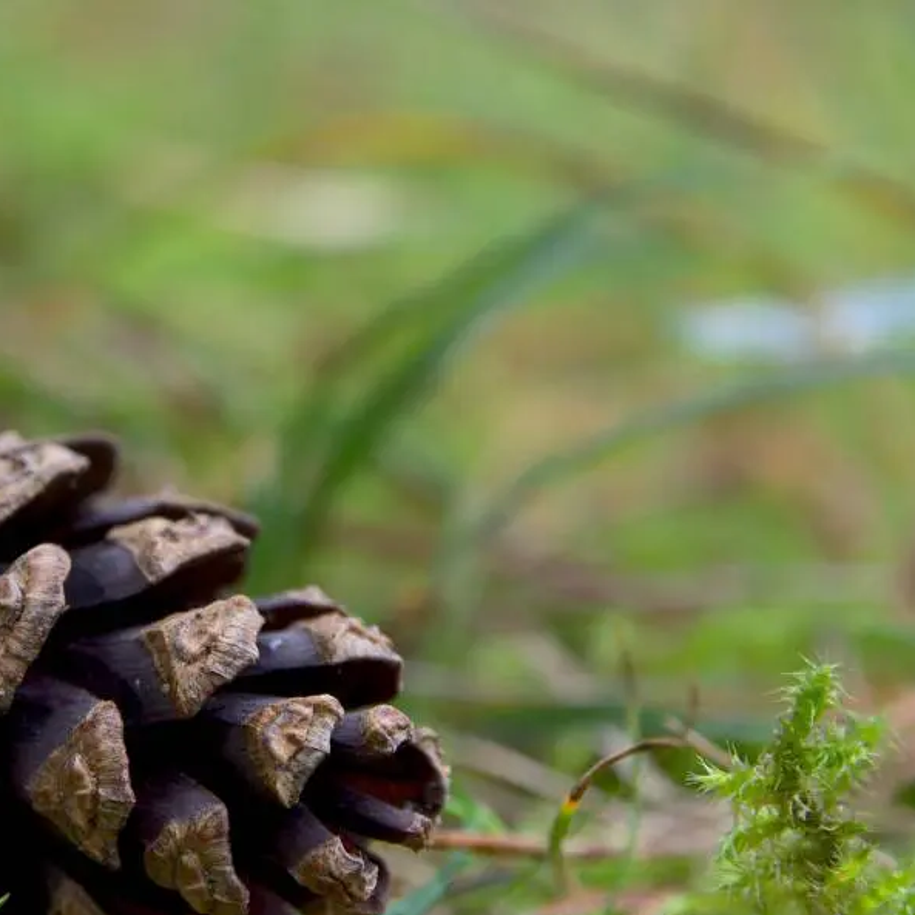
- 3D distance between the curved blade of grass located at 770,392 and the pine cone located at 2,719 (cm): 7.5
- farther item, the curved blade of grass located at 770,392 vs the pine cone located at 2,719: curved blade of grass
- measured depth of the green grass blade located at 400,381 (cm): 14.2
